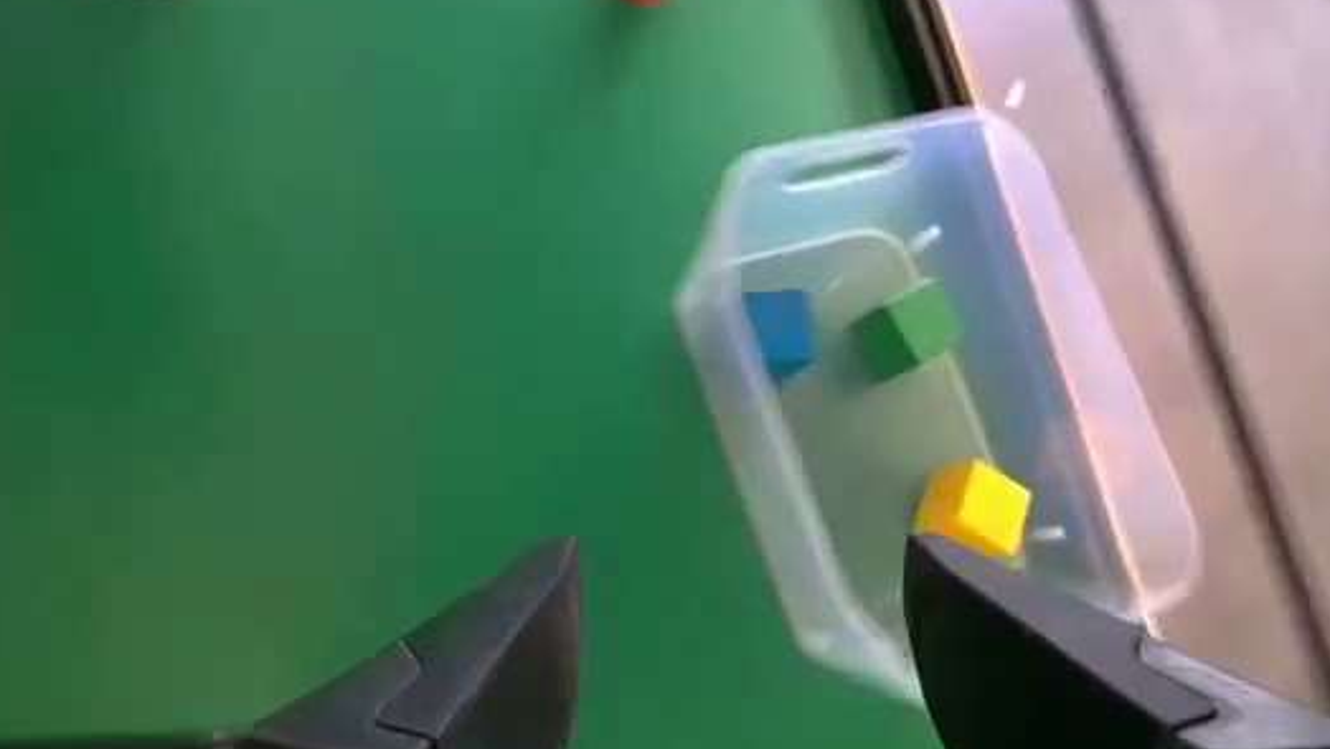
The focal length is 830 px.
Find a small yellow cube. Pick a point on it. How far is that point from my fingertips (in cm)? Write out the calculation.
Where the fingertips would meet: pixel (757, 571), depth: about 10.9 cm
Small yellow cube: pixel (973, 506), depth: about 32.9 cm
Forward = object depth - fingertip depth = 32.9 - 10.9 = 22.0 cm
Right of the fingertips: about 10.7 cm
Down from the fingertips: about 1.2 cm
Straight-line distance = sqrt(forward^2 + right^2 + down^2) = sqrt(22.0^2 + 10.7^2 + 1.2^2) = 24.5 cm
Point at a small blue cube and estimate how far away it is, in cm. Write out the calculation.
Location: (780, 331)
Edge pixels: (774, 292), (799, 369)
Span in the image = sqrt((799 - 774)^2 + (369 - 292)^2) = 81 px
Physical span: about 3.2 cm
Depth = focal length * physical span / span in the image = 830 * 3.2 / 81 = 32.8 cm
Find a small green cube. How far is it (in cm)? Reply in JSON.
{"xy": [915, 328], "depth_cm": 34.3}
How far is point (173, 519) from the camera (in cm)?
26.9
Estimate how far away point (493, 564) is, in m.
0.299
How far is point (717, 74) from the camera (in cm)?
37.4
